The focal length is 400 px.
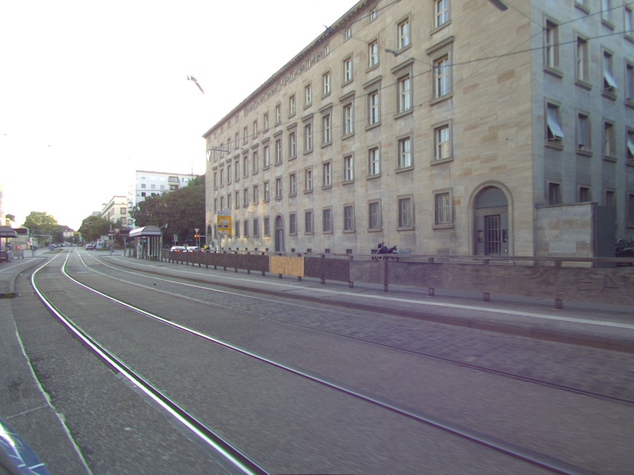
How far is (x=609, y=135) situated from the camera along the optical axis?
83.2ft

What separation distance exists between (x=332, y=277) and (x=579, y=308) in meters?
6.75

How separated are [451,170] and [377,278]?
52.3 feet

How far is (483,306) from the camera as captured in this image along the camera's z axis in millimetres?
8221

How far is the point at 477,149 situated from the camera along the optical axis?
23.0 meters

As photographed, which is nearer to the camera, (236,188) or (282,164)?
(282,164)

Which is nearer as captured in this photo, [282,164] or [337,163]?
[337,163]

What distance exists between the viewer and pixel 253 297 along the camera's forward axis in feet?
37.3

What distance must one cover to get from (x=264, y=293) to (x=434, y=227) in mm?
16652

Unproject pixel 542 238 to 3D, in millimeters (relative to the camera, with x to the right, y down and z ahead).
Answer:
(11459, 59, 20110)

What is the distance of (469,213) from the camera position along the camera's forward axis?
76.5ft

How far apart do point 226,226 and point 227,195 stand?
737cm

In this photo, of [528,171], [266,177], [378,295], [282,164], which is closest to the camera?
[378,295]

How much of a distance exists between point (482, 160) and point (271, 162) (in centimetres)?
2864

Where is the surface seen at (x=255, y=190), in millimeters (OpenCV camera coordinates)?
(-8046, -5935, 51451)

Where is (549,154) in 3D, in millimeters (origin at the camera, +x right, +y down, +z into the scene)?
(12478, -4333, 21161)

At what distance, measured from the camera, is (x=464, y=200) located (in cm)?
2369

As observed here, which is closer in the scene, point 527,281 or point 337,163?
point 527,281

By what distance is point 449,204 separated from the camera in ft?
81.0

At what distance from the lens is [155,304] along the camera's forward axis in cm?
1022

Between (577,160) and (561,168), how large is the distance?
1.86m

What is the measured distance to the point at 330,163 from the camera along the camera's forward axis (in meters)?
36.0

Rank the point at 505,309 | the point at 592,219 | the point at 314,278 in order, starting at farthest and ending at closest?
the point at 592,219, the point at 314,278, the point at 505,309
